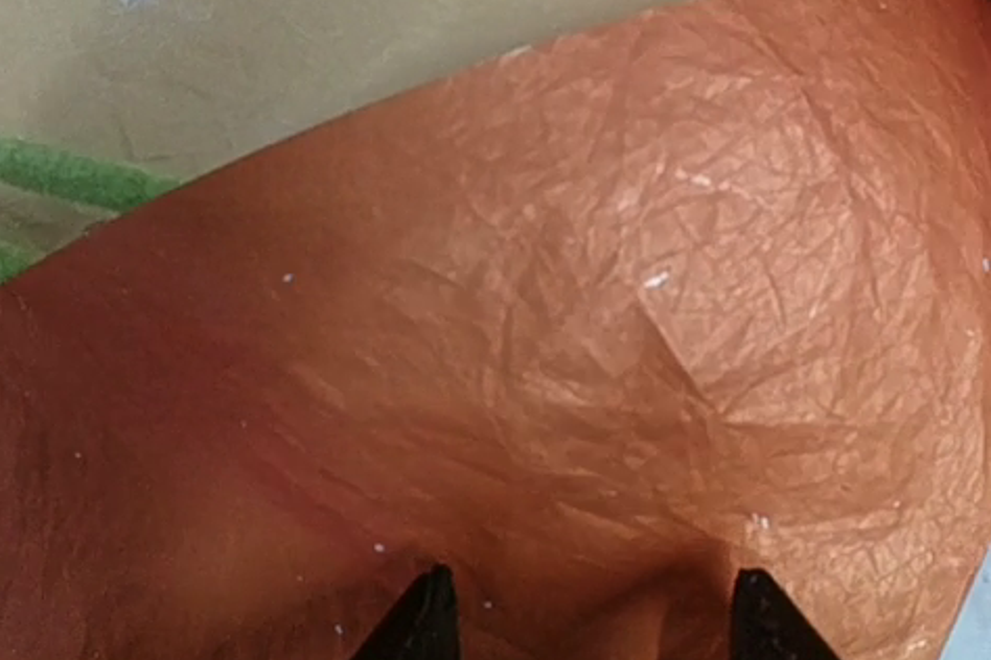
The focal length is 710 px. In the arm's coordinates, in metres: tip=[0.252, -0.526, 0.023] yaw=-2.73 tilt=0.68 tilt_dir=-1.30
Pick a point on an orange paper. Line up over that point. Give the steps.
Orange paper: pixel (640, 308)
Where the gripper would land: (588, 595)
Offset right in the picture ≈ 0.008 m
Offset up in the picture ≈ 0.044 m
Picture right, in the arm's axes = (cos(yaw), sin(yaw)) = (cos(-2.73), sin(-2.73)) = (-0.916, -0.400)
Picture up, in the arm's axes = (-sin(yaw), cos(yaw)) = (0.400, -0.916)
Move = offset right * picture right + offset up * picture up = 0.008 * (-0.916, -0.400) + 0.044 * (0.400, -0.916) = (0.010, -0.044) m
New position = tip + move = (0.252, -0.526) + (0.010, -0.044) = (0.262, -0.570) m
Length of the move = sqrt(0.010^2 + (-0.044)^2) = 0.045 m
Lined up to begin with (within 0.02 m)? 0.045 >= 0.02, so no
